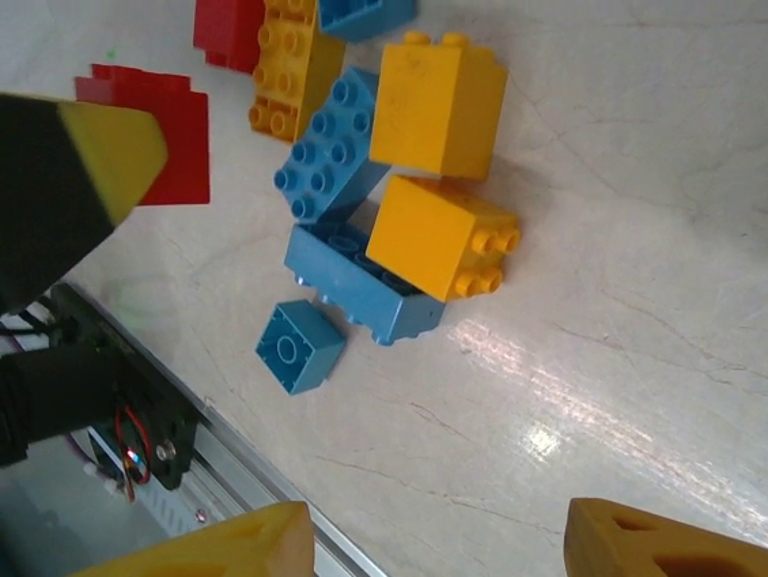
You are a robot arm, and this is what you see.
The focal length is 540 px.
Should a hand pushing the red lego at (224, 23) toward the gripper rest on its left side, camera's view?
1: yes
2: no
1
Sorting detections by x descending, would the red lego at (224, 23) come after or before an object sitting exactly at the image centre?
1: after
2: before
1
